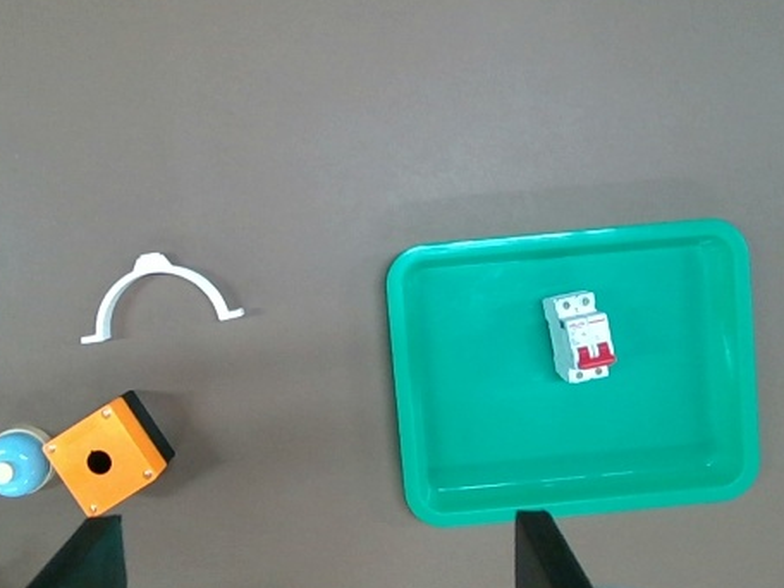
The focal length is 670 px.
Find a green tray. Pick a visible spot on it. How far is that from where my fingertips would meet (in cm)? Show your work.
Where the fingertips would meet: pixel (319, 525), depth ≈ 16.4 cm
Green tray: pixel (566, 236), depth ≈ 60.1 cm
Forward = object depth - fingertip depth = 60.1 - 16.4 = 43.7 cm
Right of the fingertips ≈ 19.4 cm
Down from the fingertips ≈ -10.2 cm
Total distance = sqrt(forward^2 + right^2 + down^2) = sqrt(43.7^2 + 19.4^2 + (-10.2)^2) = 48.9 cm
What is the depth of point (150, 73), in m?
0.614
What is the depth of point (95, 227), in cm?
62.3
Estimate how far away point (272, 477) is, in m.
0.639
